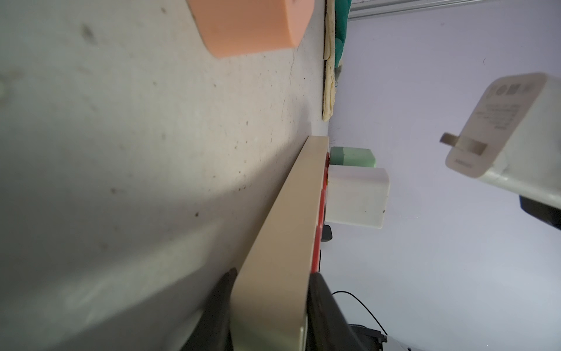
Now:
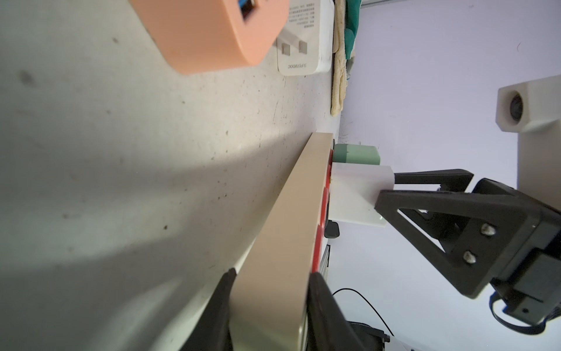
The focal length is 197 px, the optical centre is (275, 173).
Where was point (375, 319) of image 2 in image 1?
[370, 321]
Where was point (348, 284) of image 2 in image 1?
[342, 289]
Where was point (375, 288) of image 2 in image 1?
[369, 290]
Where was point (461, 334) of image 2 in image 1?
[452, 330]
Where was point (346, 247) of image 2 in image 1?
[339, 250]
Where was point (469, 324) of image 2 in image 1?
[459, 319]
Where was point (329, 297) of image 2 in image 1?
on the gripper
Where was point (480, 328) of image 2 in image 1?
[469, 321]
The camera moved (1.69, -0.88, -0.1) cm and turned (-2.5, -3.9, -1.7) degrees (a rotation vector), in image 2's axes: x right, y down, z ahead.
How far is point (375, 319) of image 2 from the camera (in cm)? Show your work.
Same point in image 1: (370, 321)
Lens distortion: small, but non-square pixels can throw off triangulation
Estimated depth ≈ 66.6 cm
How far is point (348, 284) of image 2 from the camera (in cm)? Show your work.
Same point in image 1: (342, 289)
Lens distortion: small, but non-square pixels can throw off triangulation
Estimated depth ≈ 69.3 cm
